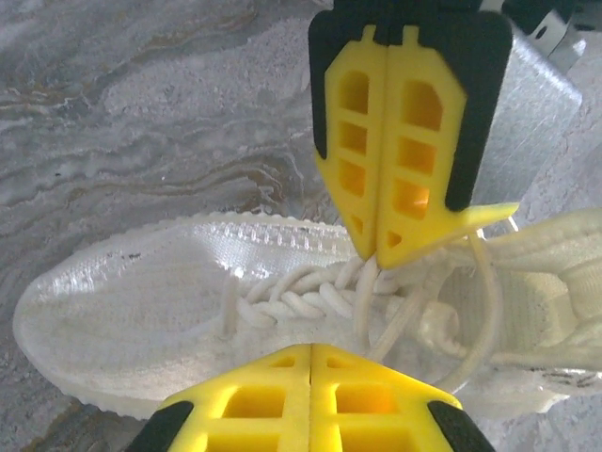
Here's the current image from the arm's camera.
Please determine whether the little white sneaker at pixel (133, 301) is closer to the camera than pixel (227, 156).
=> yes
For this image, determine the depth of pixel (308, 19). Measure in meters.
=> 0.259 m
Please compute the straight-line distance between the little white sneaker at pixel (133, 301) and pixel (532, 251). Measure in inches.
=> 6.2 in
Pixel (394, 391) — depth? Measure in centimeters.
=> 6.7 cm
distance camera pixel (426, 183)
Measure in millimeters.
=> 86 mm
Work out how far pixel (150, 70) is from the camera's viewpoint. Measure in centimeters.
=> 24.3 cm
